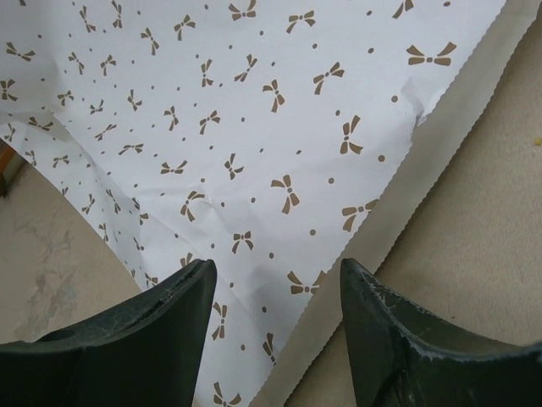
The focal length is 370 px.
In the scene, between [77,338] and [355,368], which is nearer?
[77,338]

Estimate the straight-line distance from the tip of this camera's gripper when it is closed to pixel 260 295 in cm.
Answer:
1.9

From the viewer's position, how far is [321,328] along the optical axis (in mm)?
162

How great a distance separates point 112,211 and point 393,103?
20.0cm

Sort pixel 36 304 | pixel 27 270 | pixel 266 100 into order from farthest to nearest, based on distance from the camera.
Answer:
1. pixel 27 270
2. pixel 36 304
3. pixel 266 100

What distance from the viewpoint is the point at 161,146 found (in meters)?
0.234

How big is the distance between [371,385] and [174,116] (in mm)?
199

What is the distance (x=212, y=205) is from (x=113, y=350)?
0.126 meters

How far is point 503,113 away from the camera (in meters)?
0.158

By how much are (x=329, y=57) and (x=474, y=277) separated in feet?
0.384

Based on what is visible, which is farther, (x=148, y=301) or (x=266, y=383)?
(x=266, y=383)

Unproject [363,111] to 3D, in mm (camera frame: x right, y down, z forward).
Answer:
(38, -37, 147)

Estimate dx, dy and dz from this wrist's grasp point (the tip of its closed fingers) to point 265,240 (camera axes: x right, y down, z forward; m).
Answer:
(-0.004, -0.009, 0.013)

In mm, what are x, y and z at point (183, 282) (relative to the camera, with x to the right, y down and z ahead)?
(-27, 25, 114)

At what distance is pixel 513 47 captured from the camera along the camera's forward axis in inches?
5.68

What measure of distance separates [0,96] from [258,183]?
0.247 m

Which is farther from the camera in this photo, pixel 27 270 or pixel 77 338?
pixel 27 270

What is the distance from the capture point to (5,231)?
1.382 ft

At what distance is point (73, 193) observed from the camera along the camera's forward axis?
0.325m

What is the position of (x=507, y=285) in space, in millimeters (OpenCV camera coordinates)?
(96, 33, 140)

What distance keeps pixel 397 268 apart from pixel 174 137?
0.154m

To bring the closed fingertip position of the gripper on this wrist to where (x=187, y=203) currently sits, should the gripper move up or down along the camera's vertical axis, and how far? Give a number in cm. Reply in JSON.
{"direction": "up", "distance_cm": 2.5}

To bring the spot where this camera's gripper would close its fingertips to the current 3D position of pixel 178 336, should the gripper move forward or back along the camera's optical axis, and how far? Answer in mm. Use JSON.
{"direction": "back", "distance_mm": 46}

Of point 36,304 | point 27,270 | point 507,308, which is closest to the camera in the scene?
point 507,308

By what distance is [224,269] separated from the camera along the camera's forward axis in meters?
0.182

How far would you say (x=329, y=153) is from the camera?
0.152 metres

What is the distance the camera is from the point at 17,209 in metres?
0.419
